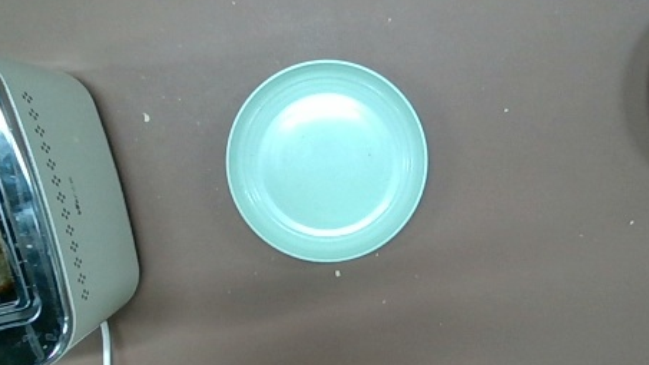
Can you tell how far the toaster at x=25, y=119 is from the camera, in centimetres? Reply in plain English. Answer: The toaster at x=25, y=119 sits 40.5 centimetres from the camera.
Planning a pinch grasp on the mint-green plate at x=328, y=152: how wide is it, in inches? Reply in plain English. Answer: In reality, the mint-green plate at x=328, y=152 is 7.8 inches wide.
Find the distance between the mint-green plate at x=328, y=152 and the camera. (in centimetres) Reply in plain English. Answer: The depth of the mint-green plate at x=328, y=152 is 56.0 centimetres.
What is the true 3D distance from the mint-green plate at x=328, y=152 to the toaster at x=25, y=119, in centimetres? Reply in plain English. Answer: A string stretched from the mint-green plate at x=328, y=152 to the toaster at x=25, y=119 would measure 27.4 centimetres.
